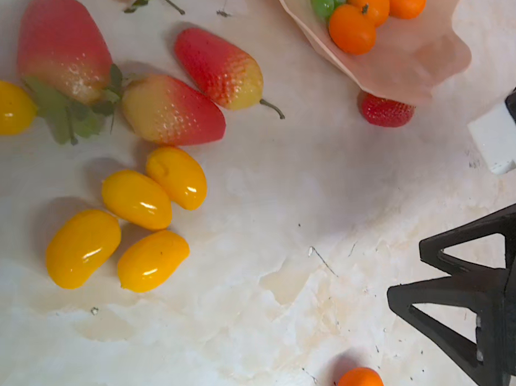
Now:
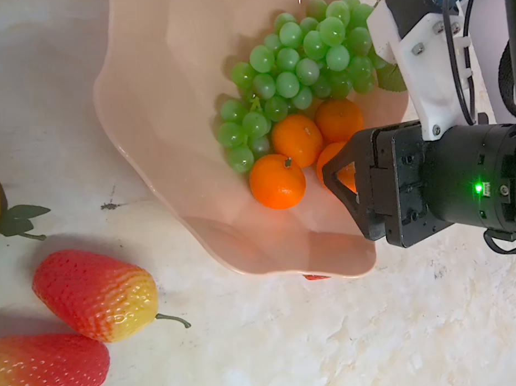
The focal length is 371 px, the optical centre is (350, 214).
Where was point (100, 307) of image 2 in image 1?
[226, 70]
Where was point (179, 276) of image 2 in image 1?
[271, 87]
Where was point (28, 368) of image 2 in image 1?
[179, 94]
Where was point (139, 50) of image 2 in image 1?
out of view
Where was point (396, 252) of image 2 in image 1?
[439, 132]
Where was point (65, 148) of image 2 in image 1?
out of view
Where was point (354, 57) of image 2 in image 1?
out of view
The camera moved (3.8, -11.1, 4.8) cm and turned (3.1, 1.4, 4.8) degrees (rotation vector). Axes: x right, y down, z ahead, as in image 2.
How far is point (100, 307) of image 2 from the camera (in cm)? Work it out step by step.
Same point in image 1: (226, 70)
Lens distortion: small, but non-square pixels can throw off triangulation
Depth by eye ≈ 19.0 cm
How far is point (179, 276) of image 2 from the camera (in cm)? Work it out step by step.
Same point in image 1: (271, 87)
Lens distortion: small, but non-square pixels can throw off triangulation
Depth by eye ≈ 24.7 cm
